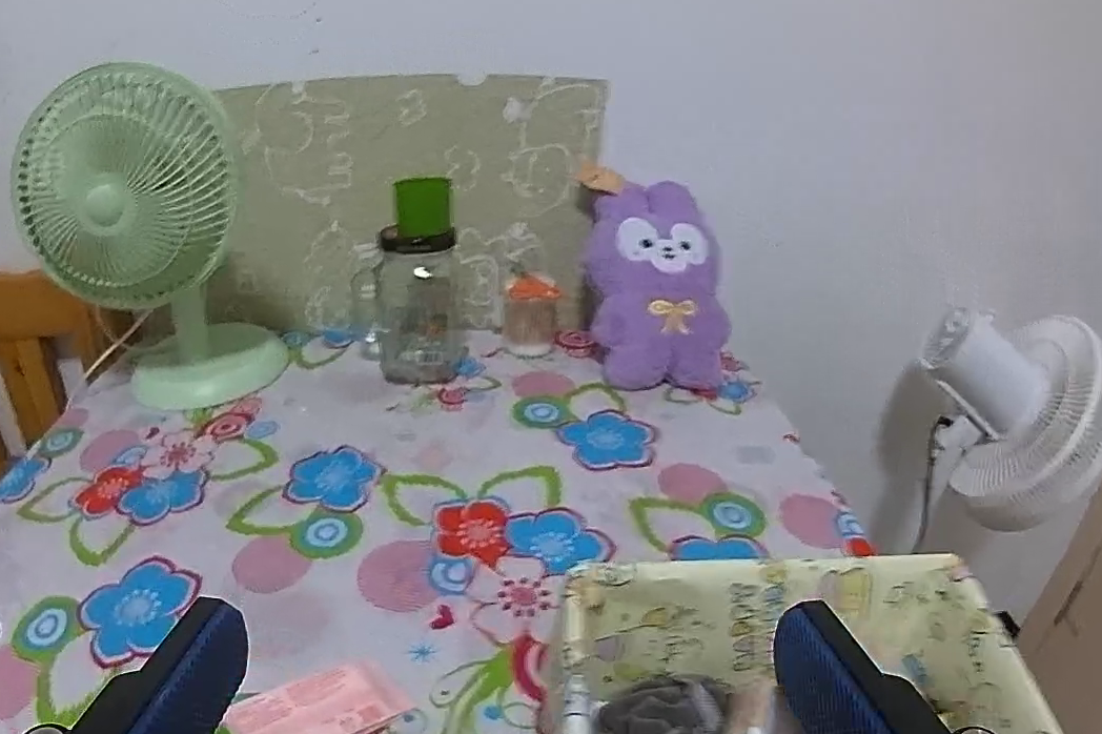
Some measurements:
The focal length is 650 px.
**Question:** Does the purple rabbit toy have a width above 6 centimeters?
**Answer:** yes

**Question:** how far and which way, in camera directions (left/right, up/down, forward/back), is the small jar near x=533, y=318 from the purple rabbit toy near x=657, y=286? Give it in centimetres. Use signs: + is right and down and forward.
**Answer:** -11.4, 2.4, 5.0

